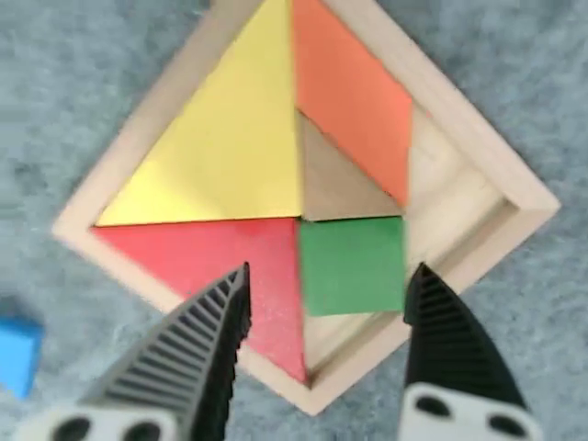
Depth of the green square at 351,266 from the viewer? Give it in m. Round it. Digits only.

0.15

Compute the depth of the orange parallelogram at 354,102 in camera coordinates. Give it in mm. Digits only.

128

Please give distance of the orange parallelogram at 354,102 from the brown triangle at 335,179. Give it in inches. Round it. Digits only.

1

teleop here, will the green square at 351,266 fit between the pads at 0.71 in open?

No

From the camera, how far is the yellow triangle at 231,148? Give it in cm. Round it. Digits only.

14

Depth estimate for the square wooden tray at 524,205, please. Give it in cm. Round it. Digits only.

13

